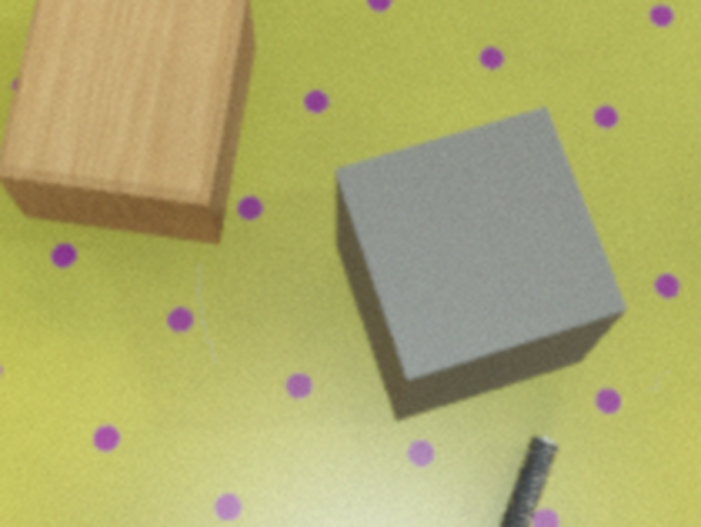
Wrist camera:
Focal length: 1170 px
How far does the block at pixel <472, 261> lie from the point of view of this shot, in cm? A rough figure will do.
Answer:
The camera is 16 centimeters from the block at pixel <472, 261>.
Does the point at <565, 198> lie farther from the camera than the point at <262, 18>? Answer yes or no.
Answer:
No.
What distance separates the point at <512, 401> from the camera, in cm? A rough figure will do.
Answer:
The depth is 19 centimeters.
Length of the straight line joining the block at pixel <472, 261> and the point at <262, 18>, in cm? A rough figure will do.
Answer:
Approximately 7 centimeters.
